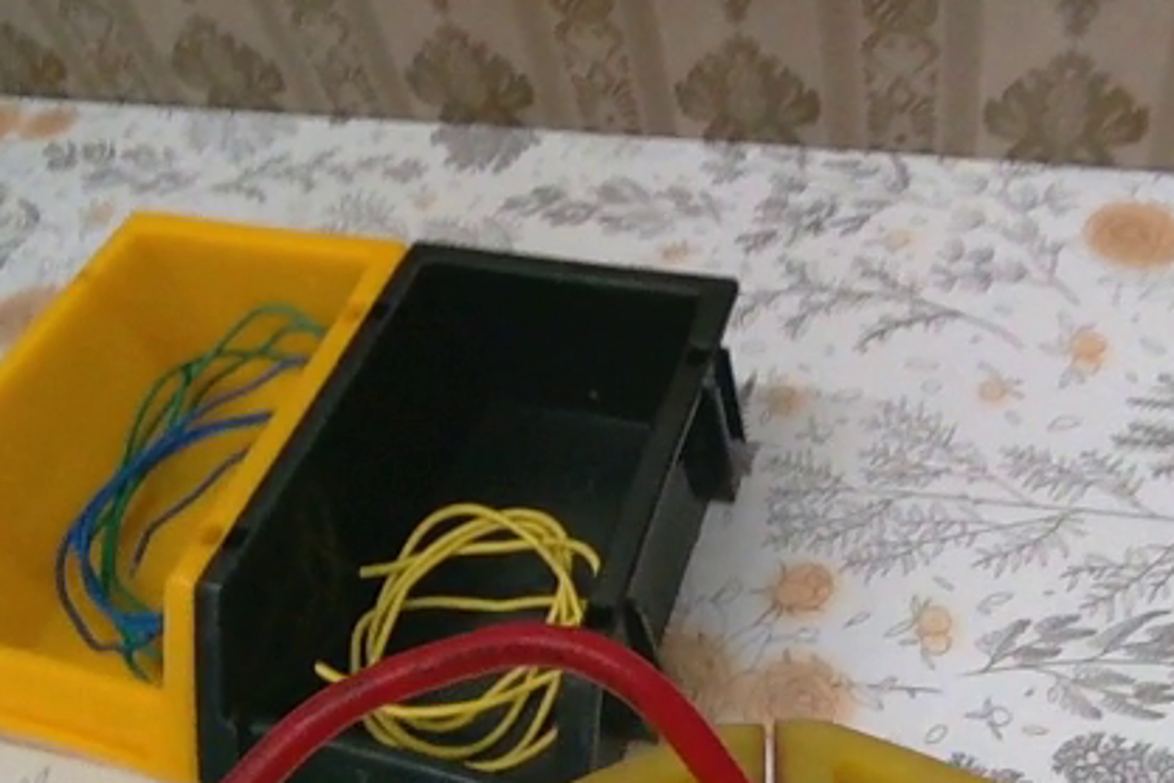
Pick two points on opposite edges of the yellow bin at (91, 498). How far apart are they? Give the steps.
Physical size ≈ 18.1 cm
Edges: (0, 730), (201, 222)
Size in pixels = √((201 - 0)² + (730 - 222)²) = 546 px
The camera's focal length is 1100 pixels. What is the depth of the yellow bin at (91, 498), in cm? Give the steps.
Distance from the camera = focal length × physical size / size in pixels = 1100 × 18.1 / 546 = 36.5 cm
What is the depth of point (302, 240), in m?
0.394
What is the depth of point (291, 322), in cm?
42.5
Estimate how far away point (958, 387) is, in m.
0.417
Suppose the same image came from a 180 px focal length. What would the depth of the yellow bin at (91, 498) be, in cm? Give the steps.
Distance from the camera = focal length × physical size / size in pixels = 180 × 18.1 / 546 = 6.0 cm
